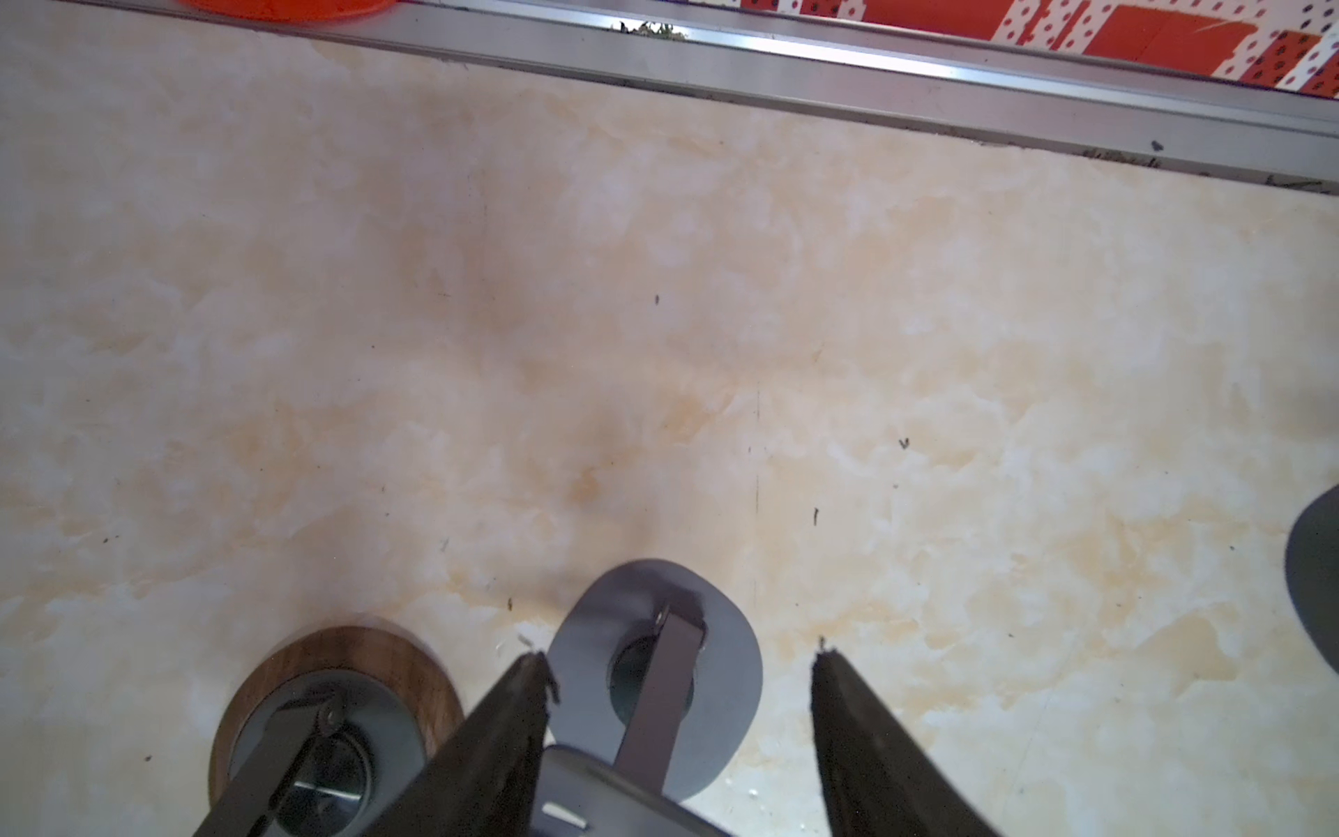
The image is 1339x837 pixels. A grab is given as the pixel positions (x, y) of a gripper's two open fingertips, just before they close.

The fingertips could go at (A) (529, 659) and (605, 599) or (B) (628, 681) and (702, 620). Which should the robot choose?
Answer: B

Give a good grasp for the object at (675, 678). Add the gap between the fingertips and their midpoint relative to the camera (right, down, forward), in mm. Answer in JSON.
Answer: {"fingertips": [[619, 672], [720, 643]], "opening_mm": 36, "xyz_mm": [-3, 79, 164]}

